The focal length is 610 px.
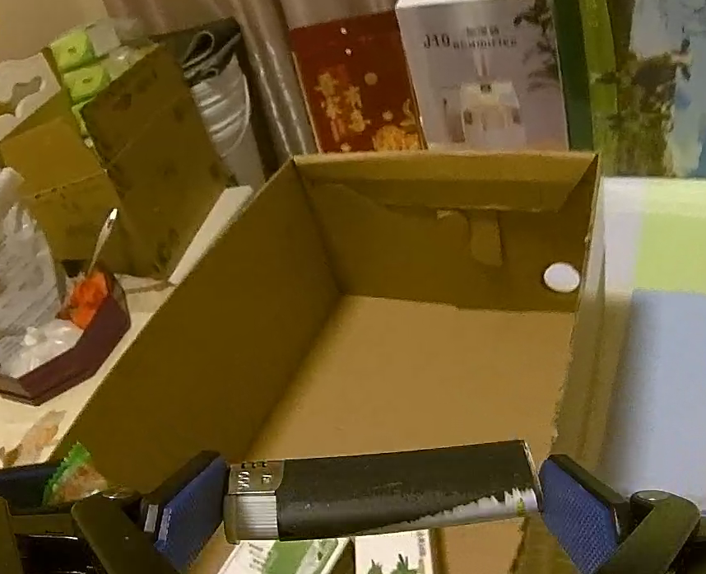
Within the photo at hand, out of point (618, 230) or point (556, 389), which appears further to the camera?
point (618, 230)

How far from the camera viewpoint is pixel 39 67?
4.403ft

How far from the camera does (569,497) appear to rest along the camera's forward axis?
4.44 inches

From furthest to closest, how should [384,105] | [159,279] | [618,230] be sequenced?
[159,279]
[384,105]
[618,230]

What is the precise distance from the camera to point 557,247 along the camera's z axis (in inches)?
15.07

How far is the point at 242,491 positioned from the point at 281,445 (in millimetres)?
274

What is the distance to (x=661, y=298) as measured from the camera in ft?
1.328

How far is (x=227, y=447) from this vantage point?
37.6cm

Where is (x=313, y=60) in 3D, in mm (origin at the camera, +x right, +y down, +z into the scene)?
(-39, -215, 558)

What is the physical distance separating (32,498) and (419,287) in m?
0.324

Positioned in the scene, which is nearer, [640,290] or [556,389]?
[556,389]

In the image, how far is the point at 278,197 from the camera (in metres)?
0.415

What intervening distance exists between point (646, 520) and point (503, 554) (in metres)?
0.241

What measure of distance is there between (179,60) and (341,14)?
1.423ft

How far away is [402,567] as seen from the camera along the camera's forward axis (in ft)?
0.921

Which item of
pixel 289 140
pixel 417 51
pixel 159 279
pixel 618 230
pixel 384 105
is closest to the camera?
pixel 618 230

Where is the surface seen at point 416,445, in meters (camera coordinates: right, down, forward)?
(0.039, 0.097, 0.370)

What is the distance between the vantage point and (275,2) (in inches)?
59.04

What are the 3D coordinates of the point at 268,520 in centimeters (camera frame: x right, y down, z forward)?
(-1.9, 5.0, 12.6)

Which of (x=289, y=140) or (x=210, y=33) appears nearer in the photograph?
(x=210, y=33)

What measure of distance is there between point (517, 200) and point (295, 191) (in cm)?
15.7

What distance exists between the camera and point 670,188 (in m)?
0.496

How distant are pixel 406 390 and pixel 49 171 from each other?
0.963 m
